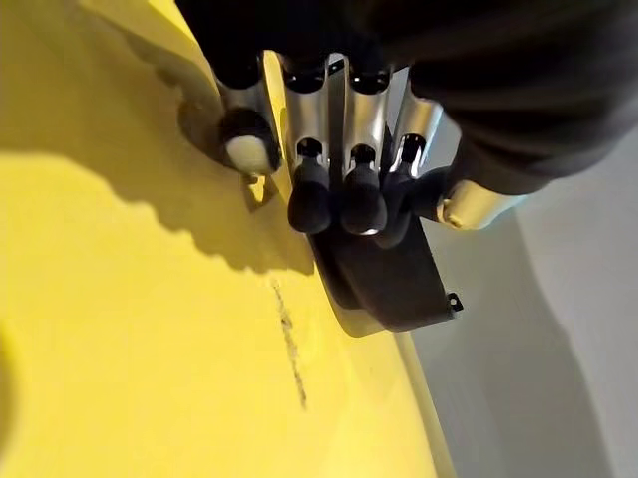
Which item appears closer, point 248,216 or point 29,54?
point 29,54

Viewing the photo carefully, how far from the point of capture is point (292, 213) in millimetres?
84

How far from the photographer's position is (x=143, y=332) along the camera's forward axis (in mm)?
44

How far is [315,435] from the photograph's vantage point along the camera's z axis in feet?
0.25

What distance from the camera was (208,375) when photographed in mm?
58

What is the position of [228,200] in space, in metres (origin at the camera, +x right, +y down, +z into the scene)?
(-0.025, -0.015, 0.081)

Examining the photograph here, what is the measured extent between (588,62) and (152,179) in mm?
65

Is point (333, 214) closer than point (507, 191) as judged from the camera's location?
No

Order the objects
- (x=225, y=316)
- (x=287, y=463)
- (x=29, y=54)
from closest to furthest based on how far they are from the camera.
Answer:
1. (x=29, y=54)
2. (x=225, y=316)
3. (x=287, y=463)

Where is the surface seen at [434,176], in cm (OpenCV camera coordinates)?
(3.1, -2.3, 8.9)

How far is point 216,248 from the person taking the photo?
71mm

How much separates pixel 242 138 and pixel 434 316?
116mm

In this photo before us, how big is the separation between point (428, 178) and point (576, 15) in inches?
2.25

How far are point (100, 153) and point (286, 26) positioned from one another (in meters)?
0.03

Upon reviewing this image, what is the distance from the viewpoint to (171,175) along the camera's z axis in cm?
6.3

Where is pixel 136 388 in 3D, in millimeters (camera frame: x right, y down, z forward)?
(-26, 18, 43)

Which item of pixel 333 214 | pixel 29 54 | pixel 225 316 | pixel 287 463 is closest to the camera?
pixel 29 54

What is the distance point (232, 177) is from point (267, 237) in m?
0.02

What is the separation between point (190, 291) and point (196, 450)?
0.097 feet

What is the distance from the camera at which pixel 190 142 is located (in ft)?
0.24

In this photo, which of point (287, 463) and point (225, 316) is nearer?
point (225, 316)

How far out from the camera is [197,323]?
66 millimetres

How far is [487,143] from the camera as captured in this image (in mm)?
50
